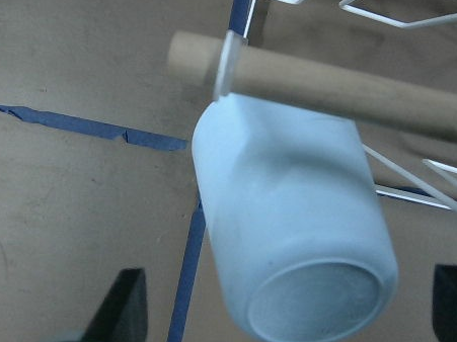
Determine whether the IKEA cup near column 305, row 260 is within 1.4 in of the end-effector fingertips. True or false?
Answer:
true
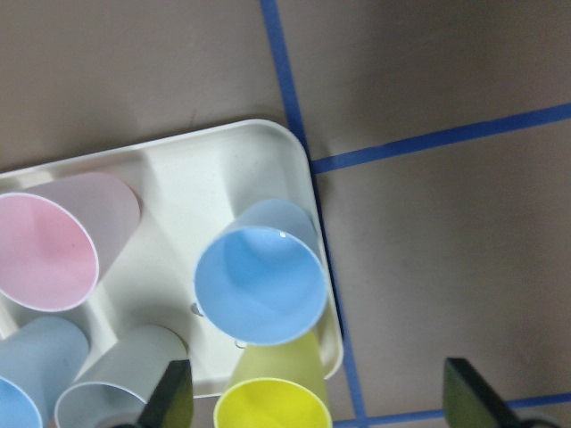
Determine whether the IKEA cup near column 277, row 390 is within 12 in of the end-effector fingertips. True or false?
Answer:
true
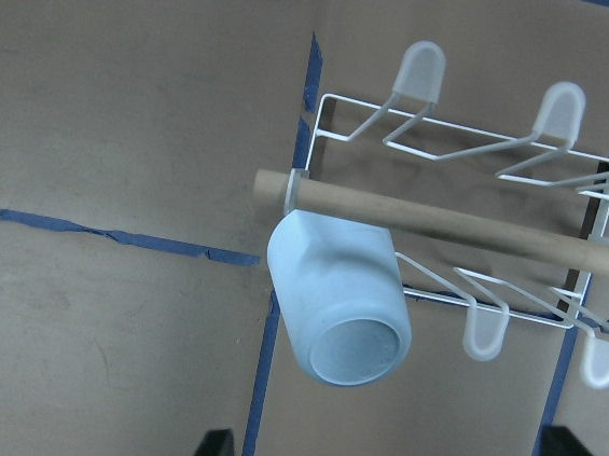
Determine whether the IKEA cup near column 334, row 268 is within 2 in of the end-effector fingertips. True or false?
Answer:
false
